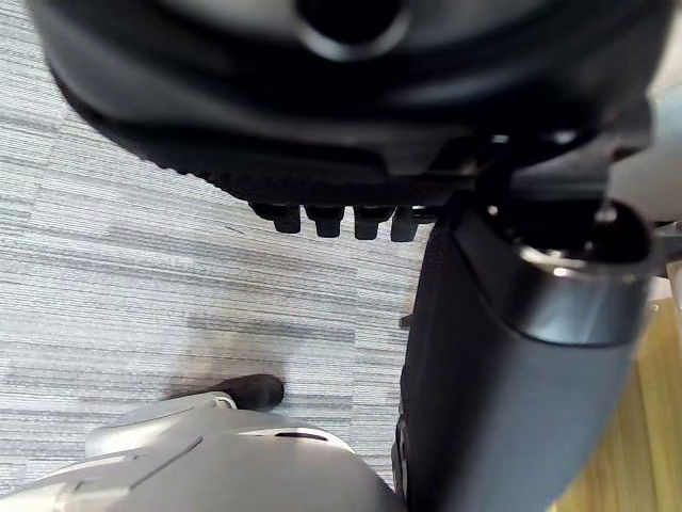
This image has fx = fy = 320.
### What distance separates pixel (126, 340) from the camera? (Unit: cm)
I'd say 48.4 cm.

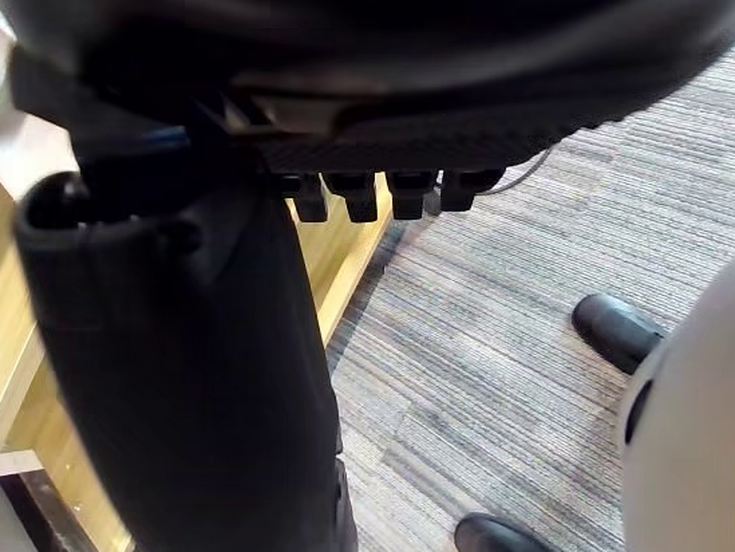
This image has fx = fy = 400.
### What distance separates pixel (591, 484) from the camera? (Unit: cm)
I'd say 49.8 cm.

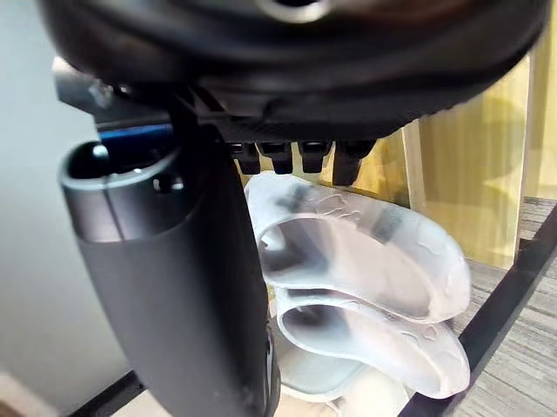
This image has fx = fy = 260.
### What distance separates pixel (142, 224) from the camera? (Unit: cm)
I'd say 4.7 cm.

